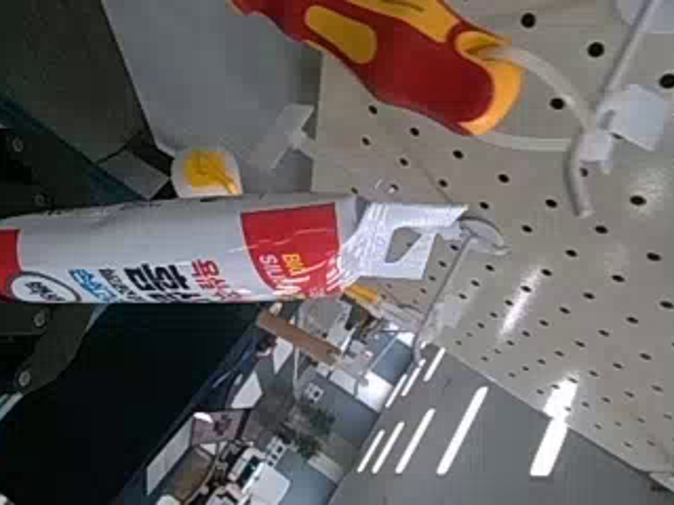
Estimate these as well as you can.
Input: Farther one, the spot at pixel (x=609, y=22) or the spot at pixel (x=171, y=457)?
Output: The spot at pixel (x=171, y=457).
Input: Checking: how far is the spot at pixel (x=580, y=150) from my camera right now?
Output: 12.8 cm.
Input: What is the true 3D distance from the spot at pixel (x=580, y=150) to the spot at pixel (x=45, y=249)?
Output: 13.2 cm.
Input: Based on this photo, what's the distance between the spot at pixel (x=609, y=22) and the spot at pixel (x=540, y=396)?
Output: 37.3 cm.
